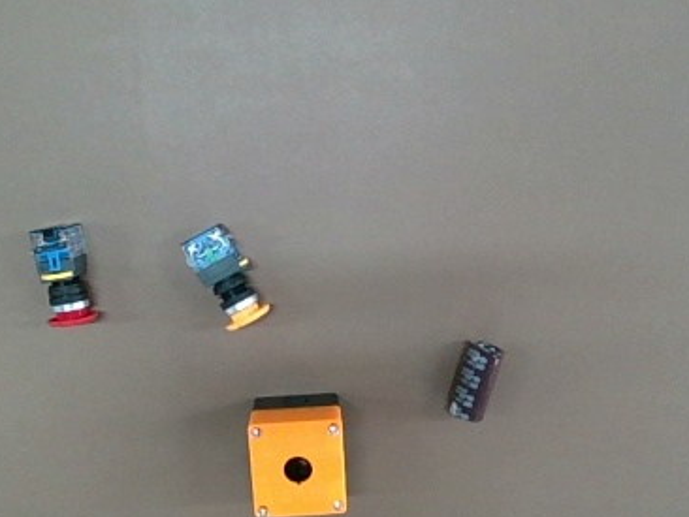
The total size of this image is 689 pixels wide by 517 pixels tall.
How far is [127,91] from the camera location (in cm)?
56.2

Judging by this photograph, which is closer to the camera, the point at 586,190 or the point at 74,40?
the point at 74,40

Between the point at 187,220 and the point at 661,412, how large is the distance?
1.422 feet

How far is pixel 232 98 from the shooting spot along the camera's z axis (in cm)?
56.7

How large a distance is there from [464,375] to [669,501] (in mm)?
229

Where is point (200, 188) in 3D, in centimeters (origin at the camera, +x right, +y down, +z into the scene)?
(-11.4, -5.5, 57.7)

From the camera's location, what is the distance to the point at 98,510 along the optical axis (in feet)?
2.020

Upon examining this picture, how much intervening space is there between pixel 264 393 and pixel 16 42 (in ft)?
1.109

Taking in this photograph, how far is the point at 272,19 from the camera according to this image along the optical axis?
55.9 cm

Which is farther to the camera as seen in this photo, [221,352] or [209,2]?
[221,352]

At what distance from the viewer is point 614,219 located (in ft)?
1.960

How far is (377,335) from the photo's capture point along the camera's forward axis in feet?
1.980

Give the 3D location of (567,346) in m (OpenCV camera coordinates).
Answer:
(0.187, 0.075, 0.613)

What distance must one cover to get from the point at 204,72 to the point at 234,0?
5.8 cm

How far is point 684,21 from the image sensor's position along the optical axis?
1.887 ft

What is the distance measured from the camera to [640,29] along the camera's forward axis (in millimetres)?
575
